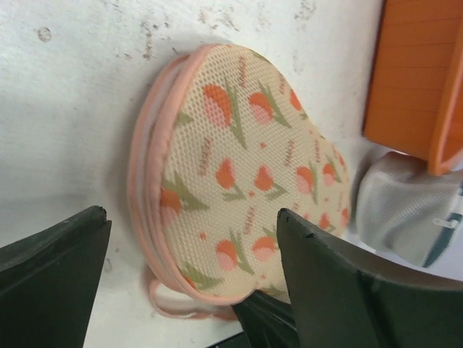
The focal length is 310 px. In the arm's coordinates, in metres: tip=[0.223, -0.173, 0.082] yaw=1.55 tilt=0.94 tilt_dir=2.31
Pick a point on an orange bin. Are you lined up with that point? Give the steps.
Orange bin: at (440, 36)
Where the gripper would land if it went straight down: (155, 198)
Error right in the picture ~ 0.374 m
Error up in the picture ~ 0.113 m
Picture right, in the arm's axes = (cos(yaw), sin(yaw)) = (cos(1.55), sin(1.55)) = (0.021, 1.000)
Picture up, in the arm's axes = (-sin(yaw), cos(yaw)) = (-1.000, 0.021)
Move = error right * picture right + error up * picture up = 0.374 * (0.021, 1.000) + 0.113 * (-1.000, 0.021) = (-0.105, 0.376) m
New position = tip + move = (0.223, -0.173) + (-0.105, 0.376) = (0.118, 0.203) m
Distance to move = sqrt((-0.105)**2 + 0.376**2) = 0.390 m
Lined up (within 0.02 m)? 0.390 >= 0.02, so no
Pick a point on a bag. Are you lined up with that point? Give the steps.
Bag: at (234, 159)
Where the gripper would land if it went straight down: (155, 198)
Error right in the picture ~ 0.063 m
Error up in the picture ~ 0.011 m
Picture right, in the arm's axes = (cos(yaw), sin(yaw)) = (cos(1.55), sin(1.55)) = (0.021, 1.000)
Picture up, in the arm's axes = (-sin(yaw), cos(yaw)) = (-1.000, 0.021)
Move = error right * picture right + error up * picture up = 0.063 * (0.021, 1.000) + 0.011 * (-1.000, 0.021) = (-0.010, 0.063) m
New position = tip + move = (0.223, -0.173) + (-0.010, 0.063) = (0.213, -0.110) m
Distance to move = sqrt((-0.010)**2 + 0.063**2) = 0.064 m
Lined up (within 0.02 m)? 0.064 >= 0.02, so no
